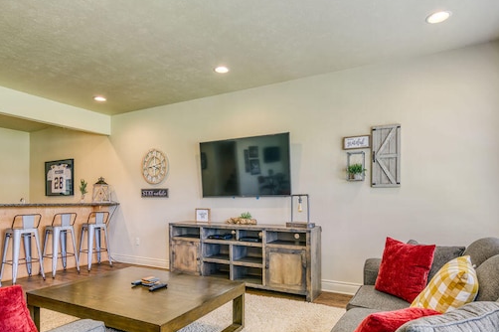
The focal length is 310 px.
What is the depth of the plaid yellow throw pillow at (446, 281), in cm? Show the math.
Edges: (410, 304), (478, 278)
Real span ~ 32.8 cm
Span in the image = sqrt((478 - 410)**2 + (304 - 278)**2) = 73 px
Depth = focal length * real span / span in the image = 310 * 32.8 / 73 = 139.3 cm
